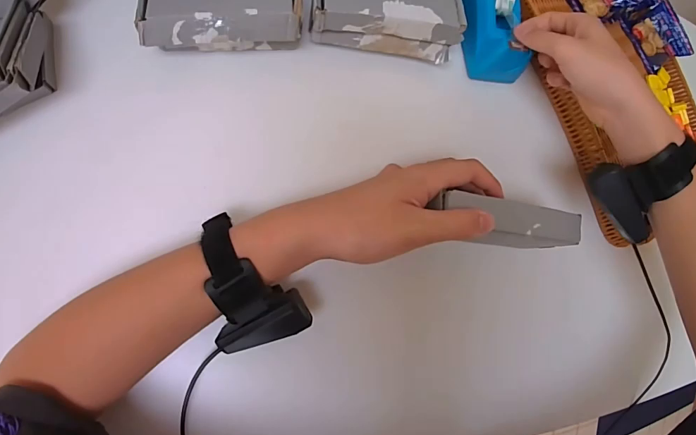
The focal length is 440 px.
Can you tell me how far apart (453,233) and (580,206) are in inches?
9.05

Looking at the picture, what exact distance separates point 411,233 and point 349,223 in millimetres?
40

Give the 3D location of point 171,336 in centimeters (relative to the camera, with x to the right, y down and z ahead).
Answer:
(-11.5, 7.7, 26.0)

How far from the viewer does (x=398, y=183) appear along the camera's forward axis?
298mm

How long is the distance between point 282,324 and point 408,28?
264 mm

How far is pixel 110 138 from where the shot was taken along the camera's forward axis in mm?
330

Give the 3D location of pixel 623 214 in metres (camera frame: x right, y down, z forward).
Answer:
(0.220, -0.003, 0.297)

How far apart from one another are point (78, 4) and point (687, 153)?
562 millimetres

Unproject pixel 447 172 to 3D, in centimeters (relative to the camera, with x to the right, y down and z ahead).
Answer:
(7.2, -3.3, 30.9)

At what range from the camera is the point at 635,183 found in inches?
11.22

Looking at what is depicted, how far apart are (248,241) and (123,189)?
143 mm

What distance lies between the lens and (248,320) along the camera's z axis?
296 millimetres

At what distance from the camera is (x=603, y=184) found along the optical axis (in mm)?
294

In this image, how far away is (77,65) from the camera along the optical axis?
33.0 cm

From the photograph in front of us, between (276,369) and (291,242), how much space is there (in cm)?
12.1

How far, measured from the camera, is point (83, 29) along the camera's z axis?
33.4 cm

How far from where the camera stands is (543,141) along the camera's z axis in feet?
1.391

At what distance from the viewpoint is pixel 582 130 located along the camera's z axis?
1.325 feet
